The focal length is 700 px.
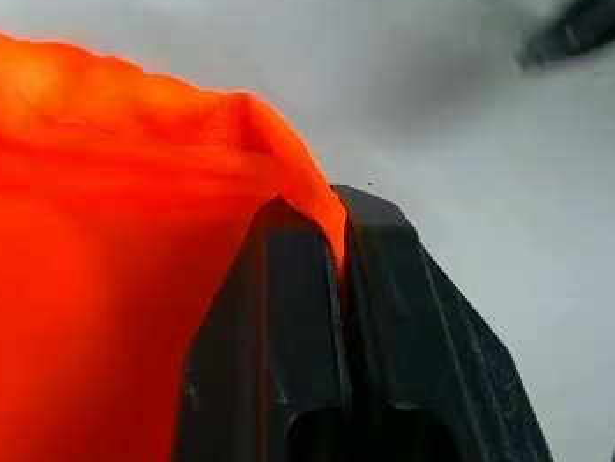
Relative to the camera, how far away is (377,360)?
6.5 cm

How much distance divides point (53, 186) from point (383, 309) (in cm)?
6.0

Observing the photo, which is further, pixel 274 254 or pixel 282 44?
pixel 282 44

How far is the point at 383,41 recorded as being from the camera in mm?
208

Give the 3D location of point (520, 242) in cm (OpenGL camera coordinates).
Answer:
(5.3, -0.2, -18.0)

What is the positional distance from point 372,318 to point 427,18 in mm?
171

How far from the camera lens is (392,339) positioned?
2.62 inches

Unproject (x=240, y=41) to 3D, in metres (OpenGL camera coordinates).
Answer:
(-0.019, 0.054, -0.195)

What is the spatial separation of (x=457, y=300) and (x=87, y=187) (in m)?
0.060

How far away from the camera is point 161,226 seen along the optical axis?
0.103 metres

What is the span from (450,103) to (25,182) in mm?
130

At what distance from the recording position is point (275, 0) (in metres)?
0.208

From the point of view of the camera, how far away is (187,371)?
0.213ft

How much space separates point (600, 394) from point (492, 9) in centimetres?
12.7

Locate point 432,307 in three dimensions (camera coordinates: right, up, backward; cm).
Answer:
(1.2, -0.7, -7.0)

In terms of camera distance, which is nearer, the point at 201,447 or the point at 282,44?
the point at 201,447

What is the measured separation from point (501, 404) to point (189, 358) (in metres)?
0.028

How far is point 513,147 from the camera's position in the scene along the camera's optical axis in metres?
0.196

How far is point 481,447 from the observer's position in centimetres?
6.0

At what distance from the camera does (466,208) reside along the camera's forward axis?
18.0 cm
